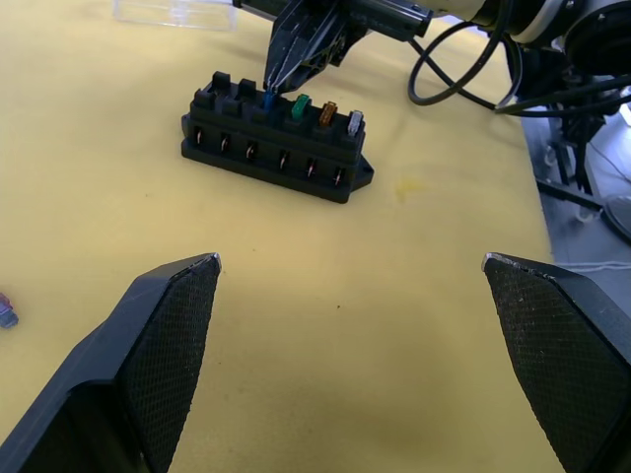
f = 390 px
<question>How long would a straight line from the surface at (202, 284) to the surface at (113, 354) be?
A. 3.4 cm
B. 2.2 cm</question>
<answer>A.</answer>
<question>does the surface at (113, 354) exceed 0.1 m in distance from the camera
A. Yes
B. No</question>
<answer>B.</answer>
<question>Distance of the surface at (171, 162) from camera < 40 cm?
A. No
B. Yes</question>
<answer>B.</answer>
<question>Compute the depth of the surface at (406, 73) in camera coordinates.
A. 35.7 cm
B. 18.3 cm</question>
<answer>A.</answer>
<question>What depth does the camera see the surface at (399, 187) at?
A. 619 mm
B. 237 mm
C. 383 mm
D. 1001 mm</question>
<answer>B.</answer>
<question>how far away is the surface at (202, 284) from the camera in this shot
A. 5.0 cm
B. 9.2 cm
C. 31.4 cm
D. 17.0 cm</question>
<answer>B.</answer>
